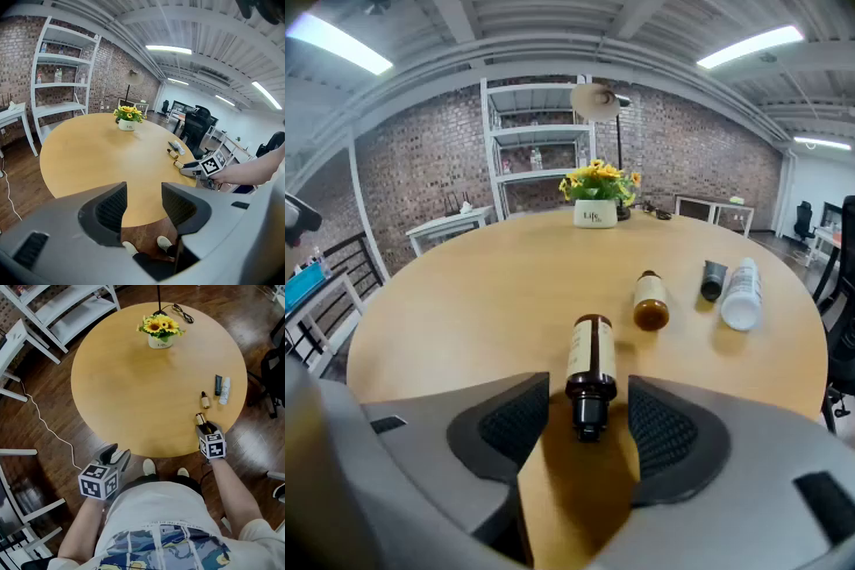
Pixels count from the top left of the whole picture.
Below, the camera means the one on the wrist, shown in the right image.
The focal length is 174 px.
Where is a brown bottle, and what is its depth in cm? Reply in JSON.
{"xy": [593, 367], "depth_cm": 9.5}
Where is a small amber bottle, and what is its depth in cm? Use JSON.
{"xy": [652, 303], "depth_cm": 14.2}
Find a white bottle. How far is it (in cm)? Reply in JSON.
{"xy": [744, 296], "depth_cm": 13.1}
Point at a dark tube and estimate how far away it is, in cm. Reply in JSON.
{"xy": [713, 280], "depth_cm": 17.1}
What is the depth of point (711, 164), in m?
2.338
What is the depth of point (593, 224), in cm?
46.9
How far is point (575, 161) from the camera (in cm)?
195.8
